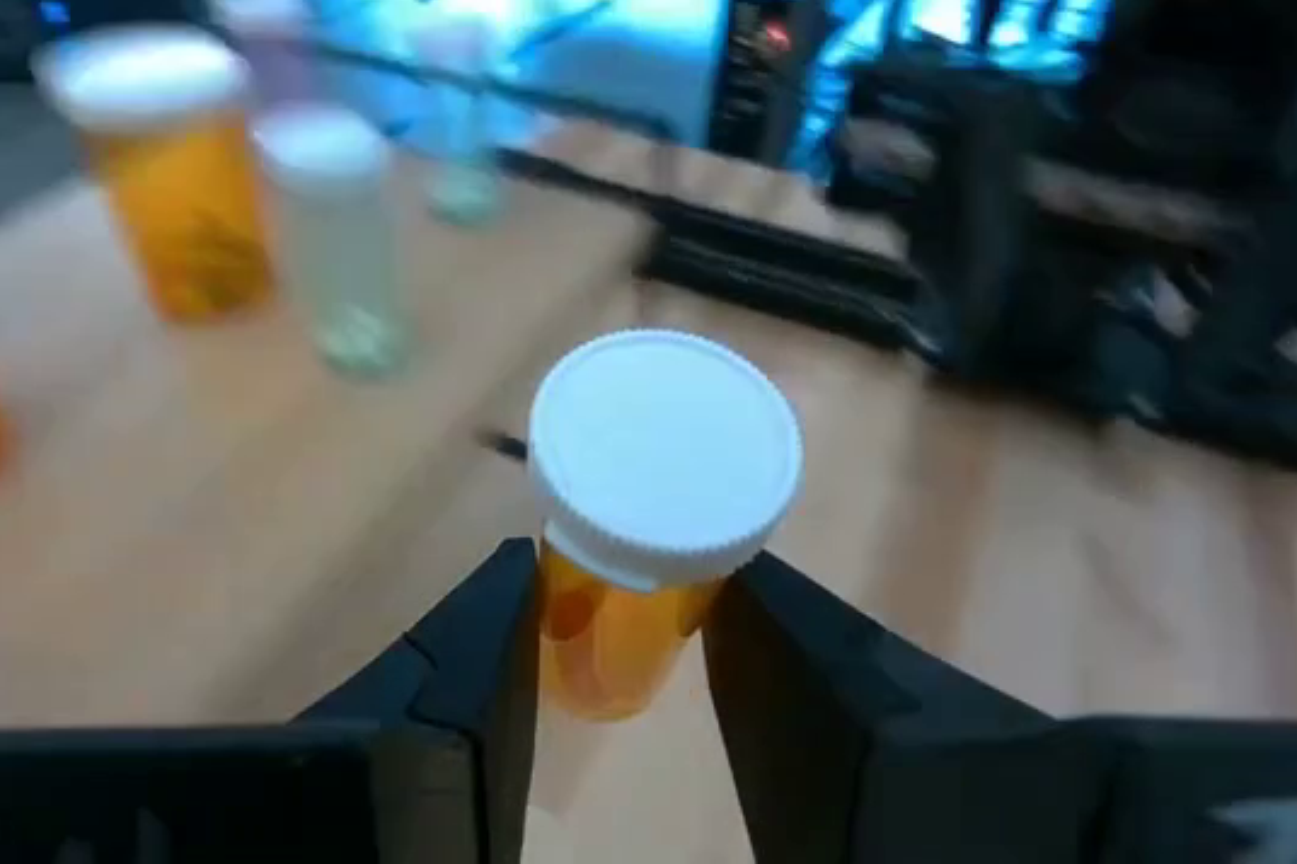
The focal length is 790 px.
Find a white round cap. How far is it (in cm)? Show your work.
Location: (666, 441)
Opposite edges: (534, 479), (799, 433)
Size in the image = √((799 - 534)² + (479 - 433)²) = 269 px
Physical size ≈ 2.6 cm
Distance from the camera = focal length × physical size / size in the image = 790 × 2.6 / 269 = 7.6 cm
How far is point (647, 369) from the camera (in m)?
0.081
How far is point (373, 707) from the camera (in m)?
0.061
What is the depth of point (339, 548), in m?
0.172
